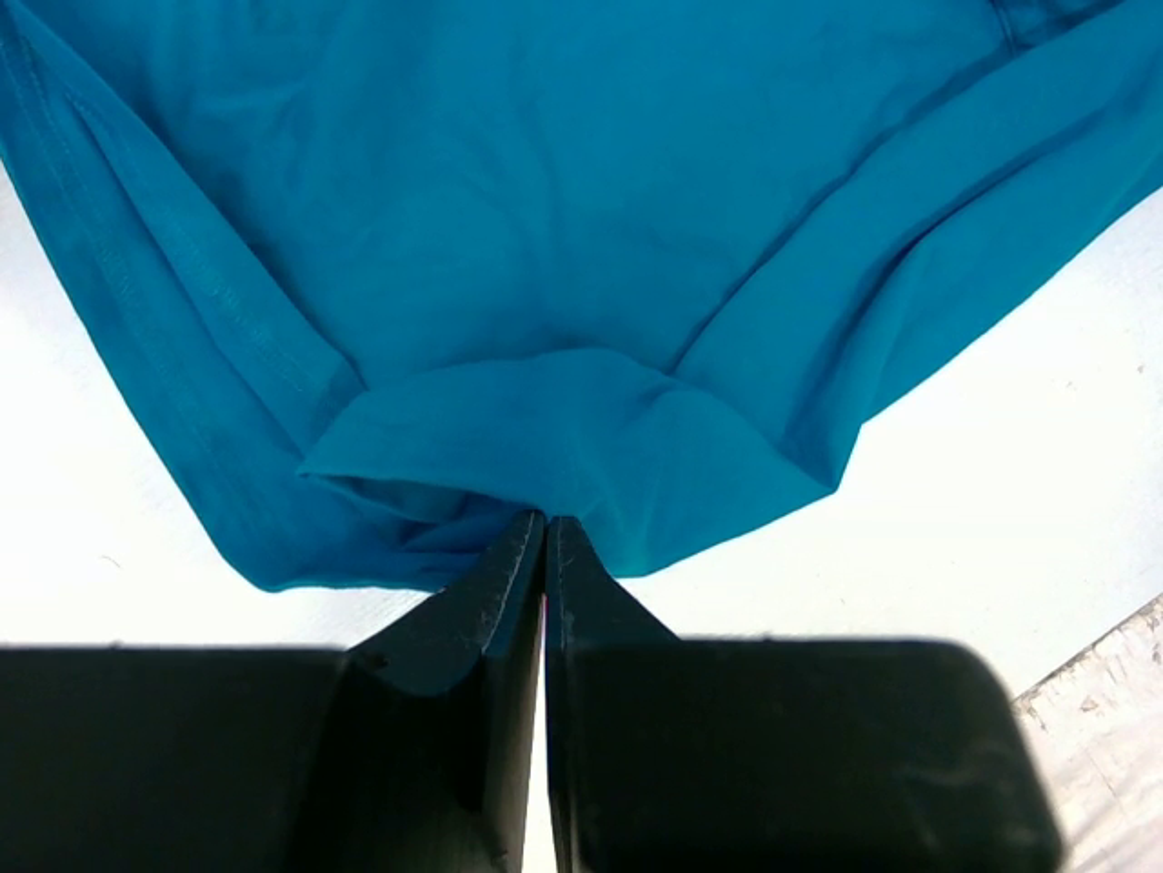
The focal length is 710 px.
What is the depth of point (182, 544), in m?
0.27
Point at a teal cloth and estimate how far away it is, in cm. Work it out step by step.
Position in the image: (418, 271)
Endpoints: (69, 293), (1029, 293)
Size in the image = 1029 − 69 = 960 px
True size ≈ 36.3 cm
Depth = focal length × true size ÷ size in the image = 710 × 36.3 ÷ 960 = 26.8 cm
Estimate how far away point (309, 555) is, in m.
0.26
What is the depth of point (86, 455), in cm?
26.2
